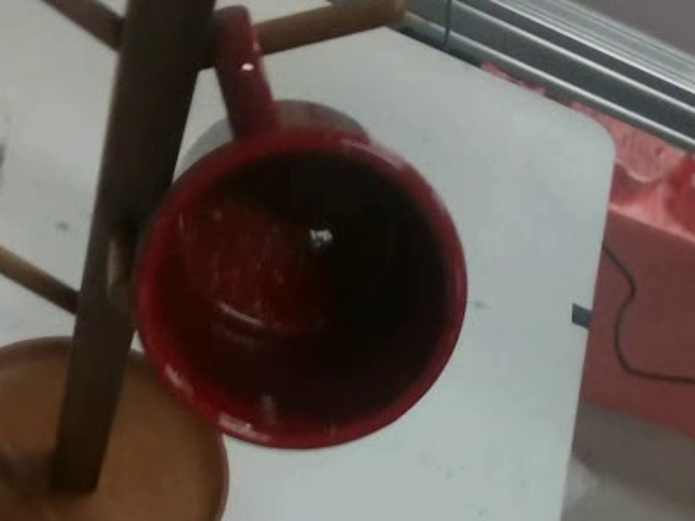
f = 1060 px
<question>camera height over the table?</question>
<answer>Approx. 0.482 meters</answer>
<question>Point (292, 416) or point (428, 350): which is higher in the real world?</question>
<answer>Point (428, 350)</answer>
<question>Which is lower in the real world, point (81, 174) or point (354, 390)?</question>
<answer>Point (81, 174)</answer>
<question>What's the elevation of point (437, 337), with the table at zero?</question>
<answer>Approx. 0.242 meters</answer>
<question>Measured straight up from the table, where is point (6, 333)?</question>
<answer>Approx. 0.000 meters</answer>
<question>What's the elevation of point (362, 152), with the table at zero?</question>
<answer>Approx. 0.287 meters</answer>
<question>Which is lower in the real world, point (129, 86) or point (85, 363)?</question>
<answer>Point (85, 363)</answer>
